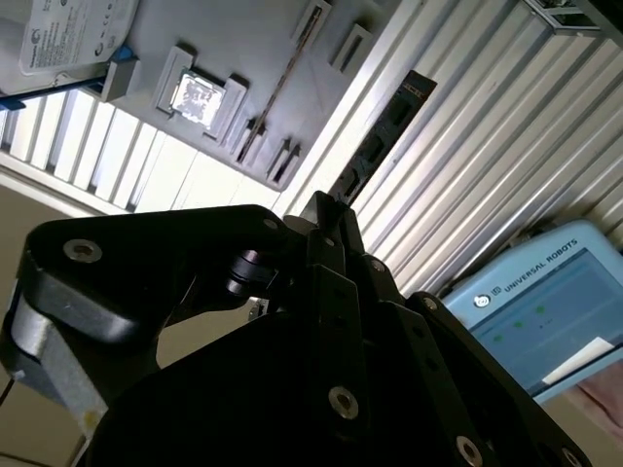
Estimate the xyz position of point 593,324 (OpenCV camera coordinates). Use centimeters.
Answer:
(30.9, 10.0, 41.6)

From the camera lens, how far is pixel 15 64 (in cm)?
20.0

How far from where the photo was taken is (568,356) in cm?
44.3

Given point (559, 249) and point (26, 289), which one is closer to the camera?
point (26, 289)

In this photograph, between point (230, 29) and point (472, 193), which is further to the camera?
point (472, 193)

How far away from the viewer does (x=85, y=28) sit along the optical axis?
24.1 centimetres

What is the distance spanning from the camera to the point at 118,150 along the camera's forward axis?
355 mm

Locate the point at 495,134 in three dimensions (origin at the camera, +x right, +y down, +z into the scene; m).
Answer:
(0.169, -0.089, 0.348)

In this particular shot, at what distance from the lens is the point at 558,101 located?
13.13 inches

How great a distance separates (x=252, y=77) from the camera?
0.318m

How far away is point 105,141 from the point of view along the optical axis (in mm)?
351

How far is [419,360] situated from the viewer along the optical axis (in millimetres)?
79

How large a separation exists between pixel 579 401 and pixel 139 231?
68.9cm

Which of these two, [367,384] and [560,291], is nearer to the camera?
[367,384]

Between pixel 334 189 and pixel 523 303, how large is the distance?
0.334m

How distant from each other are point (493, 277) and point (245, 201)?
0.257m

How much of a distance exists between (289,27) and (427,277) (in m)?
0.287
